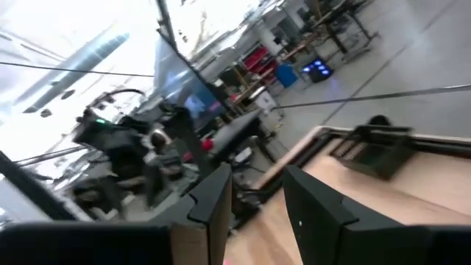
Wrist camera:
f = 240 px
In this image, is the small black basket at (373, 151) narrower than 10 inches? yes
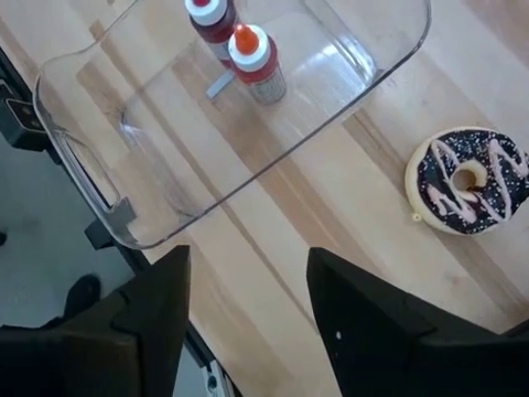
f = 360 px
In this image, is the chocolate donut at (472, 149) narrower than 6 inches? yes
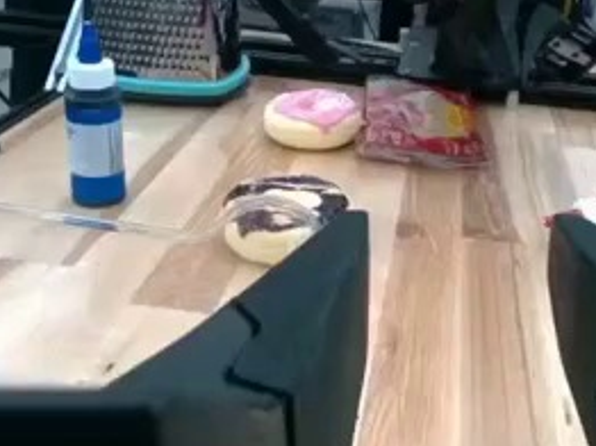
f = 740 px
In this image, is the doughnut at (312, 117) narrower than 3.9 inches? yes
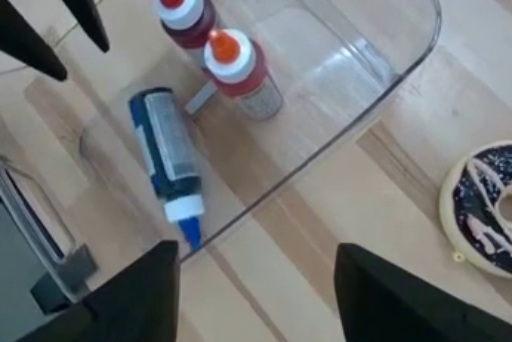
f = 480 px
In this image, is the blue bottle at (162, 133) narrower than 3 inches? yes
